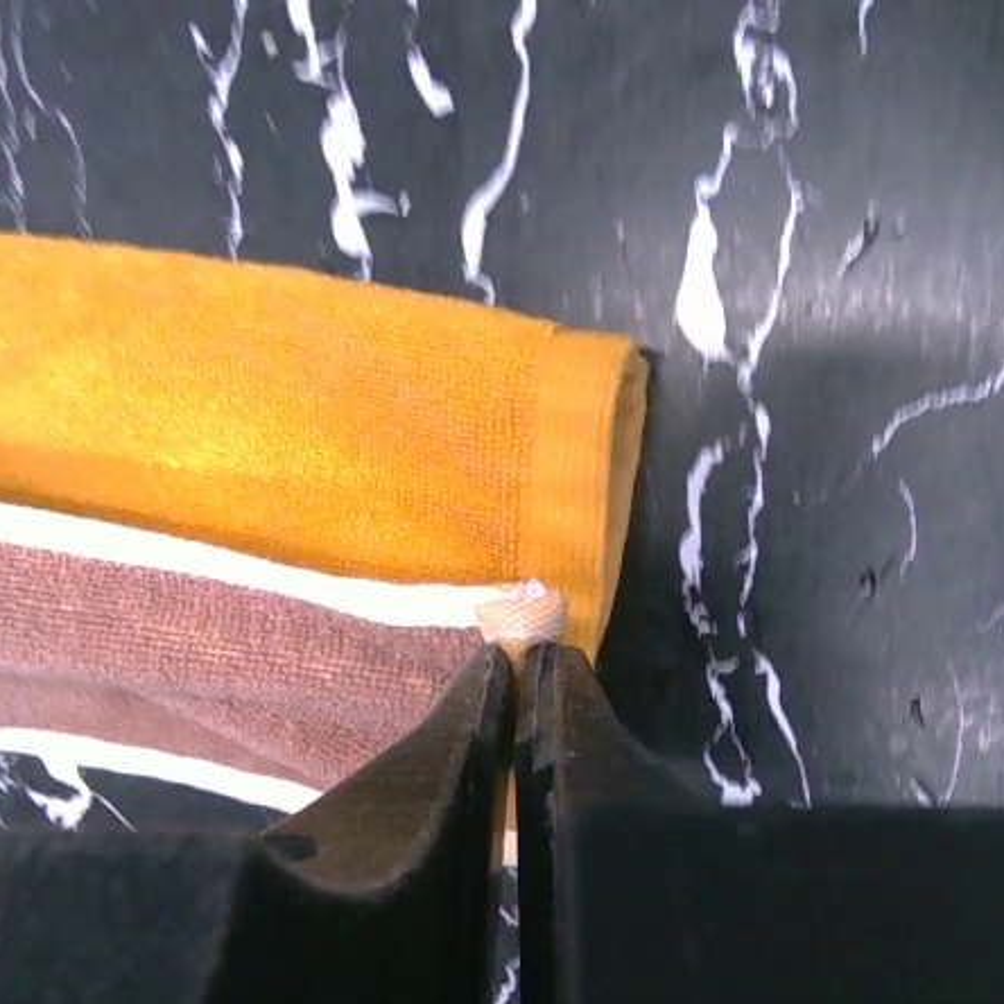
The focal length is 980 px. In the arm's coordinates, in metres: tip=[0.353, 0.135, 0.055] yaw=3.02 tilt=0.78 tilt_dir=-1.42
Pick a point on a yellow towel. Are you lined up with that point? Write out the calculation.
Yellow towel: pixel (310, 419)
Spot straight below the gripper: (521, 665)
Offset right in the image: about -0.049 m
Offset up in the image: about 0.036 m
Image right, in the arm's axes = (cos(yaw), sin(yaw)) = (cos(3.02), sin(3.02)) = (-0.993, 0.121)
Image up, in the arm's axes = (-sin(yaw), cos(yaw)) = (-0.121, -0.993)
Move = offset right * image right + offset up * image up = -0.049 * (-0.993, 0.121) + 0.036 * (-0.121, -0.993) = (0.044, -0.042) m
Goal = tip + move = (0.353, 0.135) + (0.044, -0.042) = (0.397, 0.093) m
Length of the move = sqrt(0.044^2 + (-0.042)^2) = 0.061 m
Lined up (within 0.02 m)? 0.061 >= 0.02, so no
